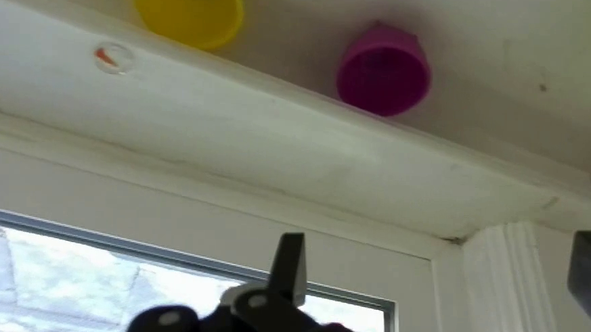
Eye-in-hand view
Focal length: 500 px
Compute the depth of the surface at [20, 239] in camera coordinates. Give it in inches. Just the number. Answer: 11.7
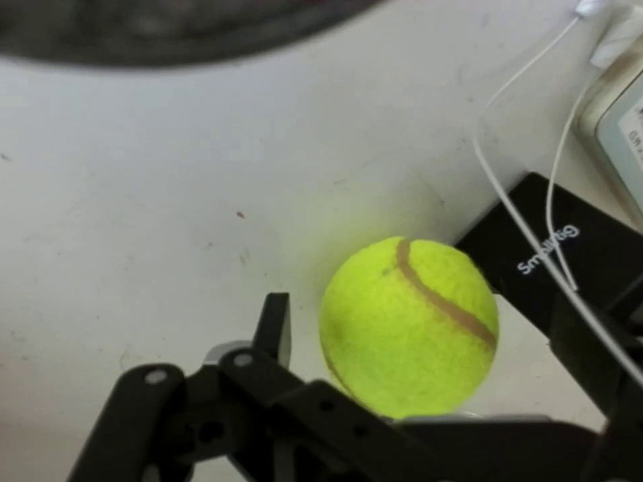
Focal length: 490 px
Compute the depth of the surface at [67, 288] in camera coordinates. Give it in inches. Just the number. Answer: 5.7
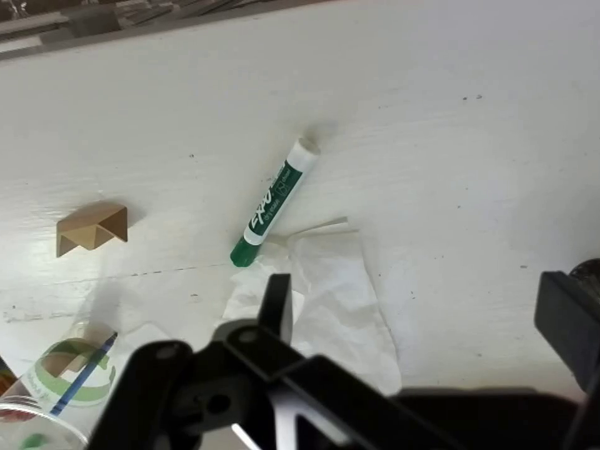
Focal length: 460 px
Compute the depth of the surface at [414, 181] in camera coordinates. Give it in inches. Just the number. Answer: 13.0
